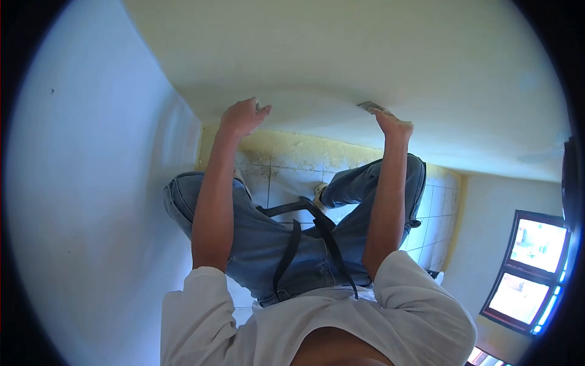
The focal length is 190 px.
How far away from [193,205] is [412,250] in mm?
1804

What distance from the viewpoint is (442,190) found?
4.757 ft

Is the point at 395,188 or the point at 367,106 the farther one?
the point at 367,106

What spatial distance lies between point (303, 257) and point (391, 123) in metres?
0.372

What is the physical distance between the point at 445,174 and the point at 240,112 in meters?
1.953

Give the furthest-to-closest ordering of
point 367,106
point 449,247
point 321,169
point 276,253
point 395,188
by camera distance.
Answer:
point 449,247, point 321,169, point 367,106, point 276,253, point 395,188

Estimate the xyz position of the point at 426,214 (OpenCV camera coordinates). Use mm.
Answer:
(1259, 279, 1391)

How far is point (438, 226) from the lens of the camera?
1.479 m

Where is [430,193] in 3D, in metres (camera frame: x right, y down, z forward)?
(1.288, 0.082, 1.378)

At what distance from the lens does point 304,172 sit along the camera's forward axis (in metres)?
1.017

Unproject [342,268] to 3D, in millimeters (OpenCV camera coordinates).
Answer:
(128, 210, 421)

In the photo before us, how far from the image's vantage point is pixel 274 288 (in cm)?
39.9

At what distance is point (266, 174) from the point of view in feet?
3.165

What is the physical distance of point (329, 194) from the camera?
80.3 cm

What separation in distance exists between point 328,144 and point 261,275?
32.51 inches

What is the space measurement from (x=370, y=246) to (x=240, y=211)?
301mm

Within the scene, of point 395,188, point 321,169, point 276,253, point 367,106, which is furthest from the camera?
point 321,169

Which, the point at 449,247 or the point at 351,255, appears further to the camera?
the point at 449,247

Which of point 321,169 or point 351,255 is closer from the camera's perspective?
point 351,255

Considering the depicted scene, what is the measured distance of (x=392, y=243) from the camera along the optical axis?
1.133 feet

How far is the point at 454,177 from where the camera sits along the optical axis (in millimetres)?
1445

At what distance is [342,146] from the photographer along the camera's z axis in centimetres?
106.1

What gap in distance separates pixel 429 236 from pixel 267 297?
177.5cm
